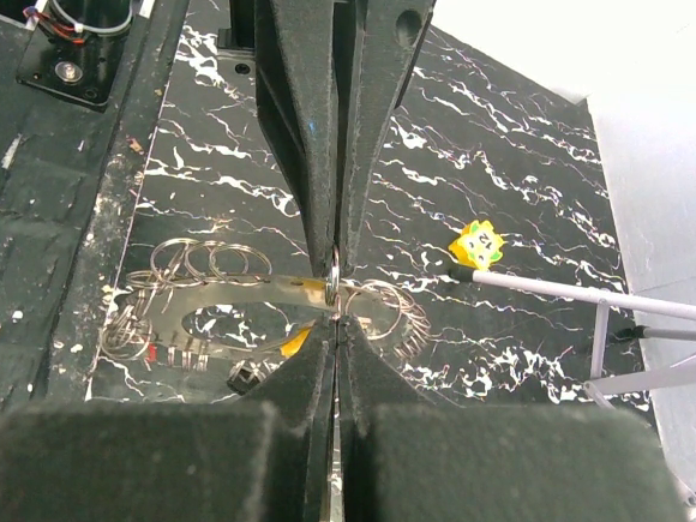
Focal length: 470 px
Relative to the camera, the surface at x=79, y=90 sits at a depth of 15.8in.
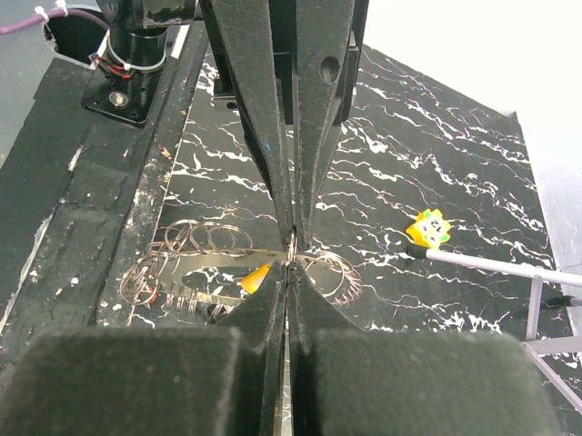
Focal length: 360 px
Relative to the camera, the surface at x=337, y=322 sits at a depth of 3.3in.
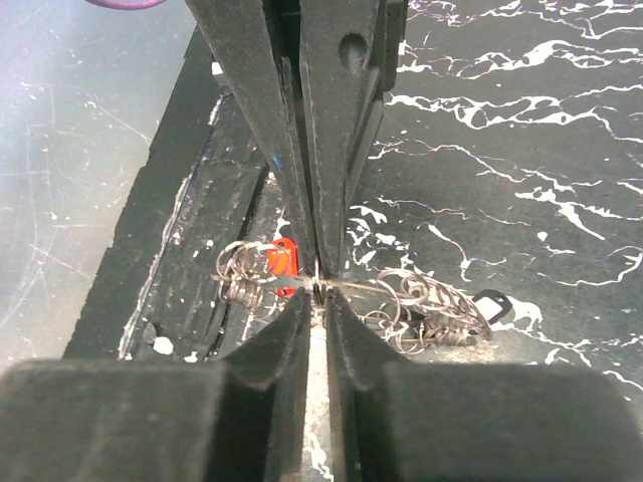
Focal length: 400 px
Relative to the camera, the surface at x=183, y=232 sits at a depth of 13.5in.
